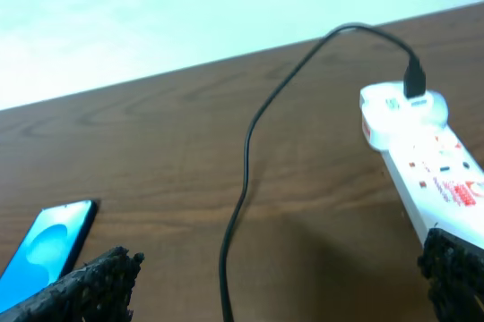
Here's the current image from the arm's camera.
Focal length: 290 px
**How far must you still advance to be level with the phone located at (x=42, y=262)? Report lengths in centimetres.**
Roughly 14.4 cm.

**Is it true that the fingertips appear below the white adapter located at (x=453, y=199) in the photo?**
Yes.

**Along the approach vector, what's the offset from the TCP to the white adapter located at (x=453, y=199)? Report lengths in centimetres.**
11.5 cm forward.

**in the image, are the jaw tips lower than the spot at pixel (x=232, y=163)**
Yes.

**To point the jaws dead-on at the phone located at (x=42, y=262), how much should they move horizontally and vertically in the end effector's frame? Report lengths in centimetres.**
It's 22.3 cm left and 14.1 cm down.

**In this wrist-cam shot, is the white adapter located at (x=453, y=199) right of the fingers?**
yes

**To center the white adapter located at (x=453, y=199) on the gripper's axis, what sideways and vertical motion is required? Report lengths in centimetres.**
It's 14.1 cm right and 4.7 cm down.

